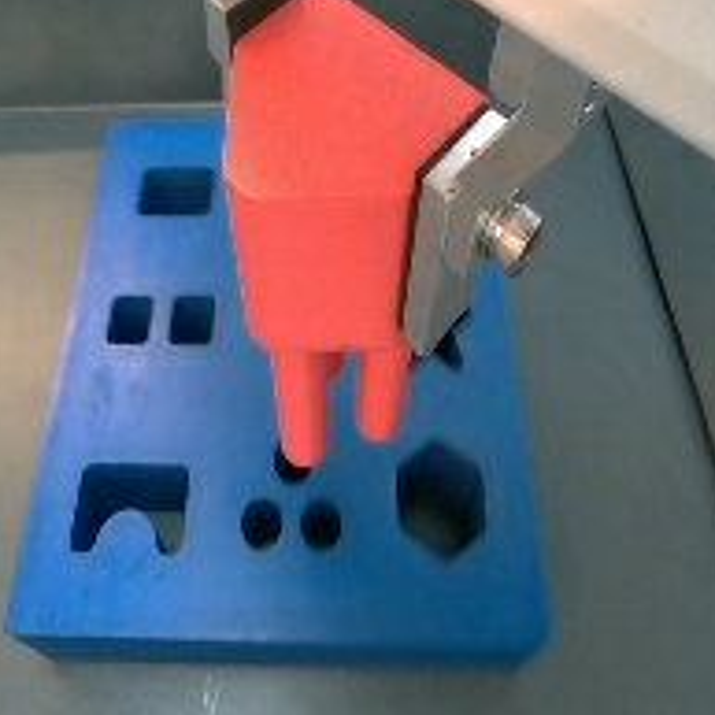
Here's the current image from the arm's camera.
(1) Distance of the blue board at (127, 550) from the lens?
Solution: 24.7 centimetres
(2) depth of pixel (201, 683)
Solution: 27.5 centimetres
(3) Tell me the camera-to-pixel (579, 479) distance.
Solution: 32.6 centimetres
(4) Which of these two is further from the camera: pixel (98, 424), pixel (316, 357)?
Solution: Pixel (98, 424)
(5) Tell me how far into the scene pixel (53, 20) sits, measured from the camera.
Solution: 38.4 centimetres
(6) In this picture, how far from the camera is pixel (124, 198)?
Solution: 32.3 centimetres
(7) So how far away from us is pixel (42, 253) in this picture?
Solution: 36.6 centimetres
